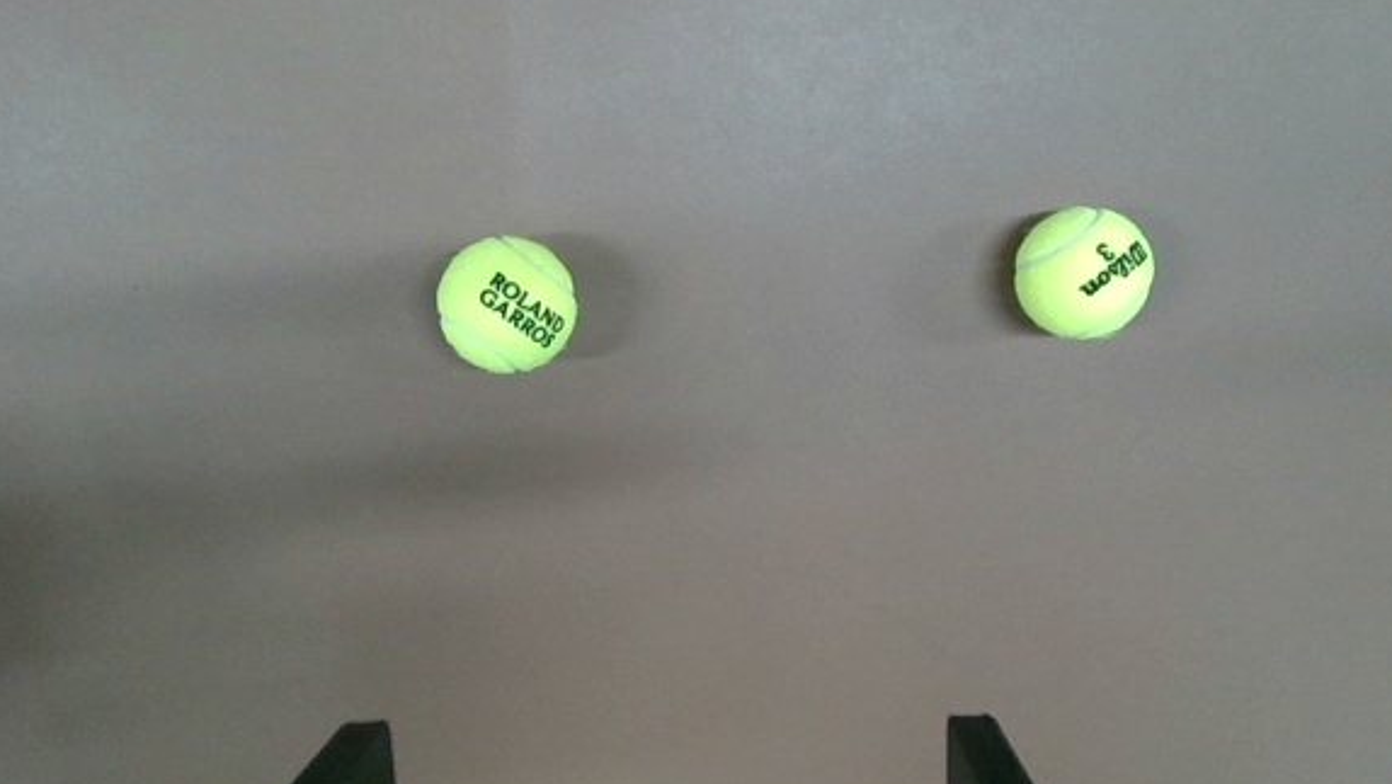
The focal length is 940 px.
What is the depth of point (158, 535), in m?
0.521
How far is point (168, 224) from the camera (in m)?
0.481
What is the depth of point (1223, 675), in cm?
59.4
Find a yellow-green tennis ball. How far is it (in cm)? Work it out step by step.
Position in the image: (1085, 260)
Opposite edges: (1017, 273), (1153, 273)
Apparent size = 1153 - 1017 = 136 px
Actual size: about 6.6 cm
Distance = focal length * actual size / apparent size = 940 * 6.6 / 136 = 45.6 cm
